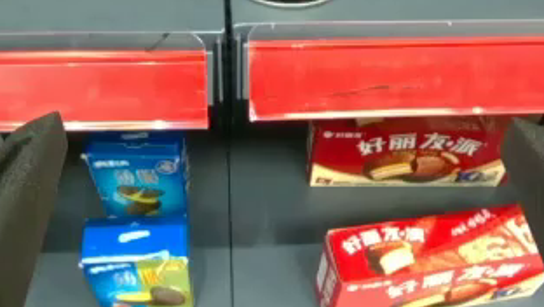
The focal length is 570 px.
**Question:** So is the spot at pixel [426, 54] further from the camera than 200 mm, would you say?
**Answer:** Yes

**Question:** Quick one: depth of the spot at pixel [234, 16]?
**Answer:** 276 mm

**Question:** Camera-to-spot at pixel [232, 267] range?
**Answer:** 613 mm

